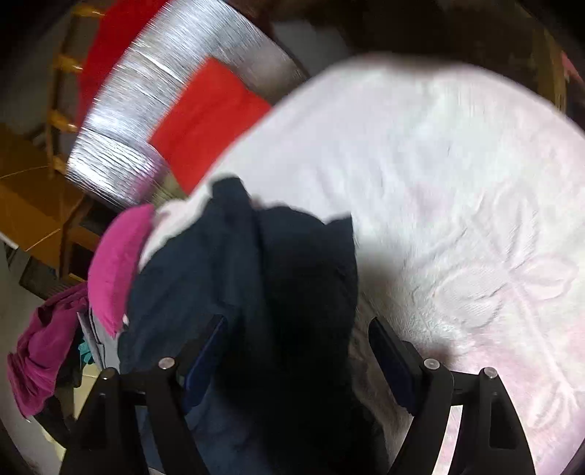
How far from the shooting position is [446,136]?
0.156 metres

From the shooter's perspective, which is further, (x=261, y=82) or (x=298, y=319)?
(x=261, y=82)

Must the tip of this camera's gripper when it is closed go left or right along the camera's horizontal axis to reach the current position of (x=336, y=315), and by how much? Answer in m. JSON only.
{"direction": "right", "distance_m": 0.025}

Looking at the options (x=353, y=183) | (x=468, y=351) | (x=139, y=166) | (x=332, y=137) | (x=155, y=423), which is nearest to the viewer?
(x=155, y=423)

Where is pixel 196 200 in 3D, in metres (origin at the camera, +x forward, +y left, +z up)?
(0.548, 0.268, 0.151)

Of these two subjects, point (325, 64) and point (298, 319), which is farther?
point (325, 64)

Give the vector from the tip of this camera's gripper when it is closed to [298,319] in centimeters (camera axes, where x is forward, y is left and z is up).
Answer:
(1.3, 0.0, -0.4)

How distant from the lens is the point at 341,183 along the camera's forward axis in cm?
22.8

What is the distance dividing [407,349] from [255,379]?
9.1cm

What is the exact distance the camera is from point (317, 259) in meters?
0.157

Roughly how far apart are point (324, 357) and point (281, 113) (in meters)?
0.510

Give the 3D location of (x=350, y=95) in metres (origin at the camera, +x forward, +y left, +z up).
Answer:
(0.291, -0.087, 0.263)

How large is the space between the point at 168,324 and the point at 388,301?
0.205m

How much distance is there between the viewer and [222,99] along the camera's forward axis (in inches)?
22.04

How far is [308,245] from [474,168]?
15.6cm

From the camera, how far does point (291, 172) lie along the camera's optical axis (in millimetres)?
299

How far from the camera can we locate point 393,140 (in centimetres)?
20.0

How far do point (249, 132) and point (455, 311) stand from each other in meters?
0.589

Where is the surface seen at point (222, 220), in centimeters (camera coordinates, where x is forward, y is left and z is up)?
(20.7, 7.1, 3.5)

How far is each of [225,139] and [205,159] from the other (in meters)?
0.090

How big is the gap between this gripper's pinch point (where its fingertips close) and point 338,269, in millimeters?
46

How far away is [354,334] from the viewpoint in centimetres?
15.4

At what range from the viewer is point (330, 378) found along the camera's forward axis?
0.124m

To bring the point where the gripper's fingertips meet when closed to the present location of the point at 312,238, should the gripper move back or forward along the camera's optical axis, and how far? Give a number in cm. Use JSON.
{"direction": "forward", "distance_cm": 3.9}

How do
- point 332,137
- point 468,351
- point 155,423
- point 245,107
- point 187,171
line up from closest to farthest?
1. point 155,423
2. point 468,351
3. point 332,137
4. point 245,107
5. point 187,171

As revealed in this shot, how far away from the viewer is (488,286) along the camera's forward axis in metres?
0.102

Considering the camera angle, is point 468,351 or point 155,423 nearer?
point 155,423
